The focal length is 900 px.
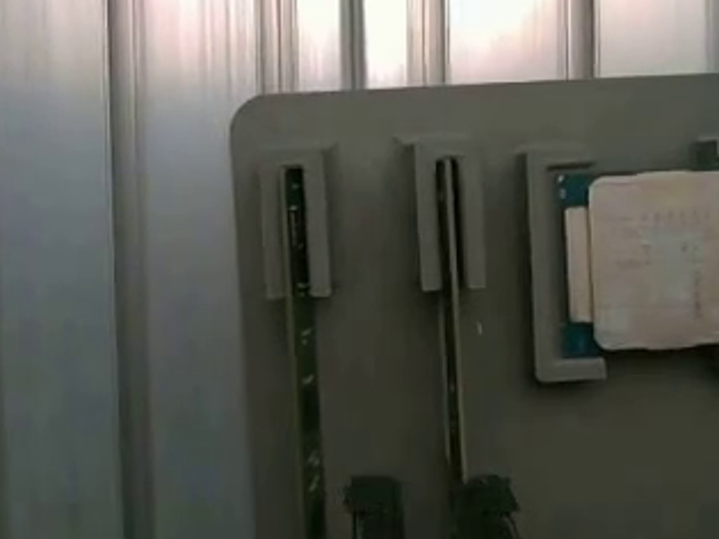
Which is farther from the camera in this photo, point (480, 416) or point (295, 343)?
point (480, 416)

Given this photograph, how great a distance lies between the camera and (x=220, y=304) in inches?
9.36

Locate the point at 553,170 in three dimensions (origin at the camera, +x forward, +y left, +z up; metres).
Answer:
(0.220, -0.048, 0.025)

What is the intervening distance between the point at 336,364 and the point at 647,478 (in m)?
0.087

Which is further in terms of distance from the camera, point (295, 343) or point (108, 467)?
point (108, 467)

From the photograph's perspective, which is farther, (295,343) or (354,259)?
(354,259)

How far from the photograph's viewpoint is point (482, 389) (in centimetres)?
23.3

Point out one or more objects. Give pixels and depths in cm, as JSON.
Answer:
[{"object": "grey holder", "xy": [667, 462], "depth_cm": 23.7}]

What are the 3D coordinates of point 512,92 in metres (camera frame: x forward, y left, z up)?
(0.229, -0.039, 0.046)

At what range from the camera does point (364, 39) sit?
235mm

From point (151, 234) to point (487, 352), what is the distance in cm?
9.3

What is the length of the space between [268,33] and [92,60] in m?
0.047

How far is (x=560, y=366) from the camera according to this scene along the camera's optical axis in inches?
8.78

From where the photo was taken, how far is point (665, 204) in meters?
0.217

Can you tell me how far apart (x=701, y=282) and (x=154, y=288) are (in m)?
0.139

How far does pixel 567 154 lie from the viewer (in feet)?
0.720

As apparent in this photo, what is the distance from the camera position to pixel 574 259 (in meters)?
0.219

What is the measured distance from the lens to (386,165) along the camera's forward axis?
0.751ft
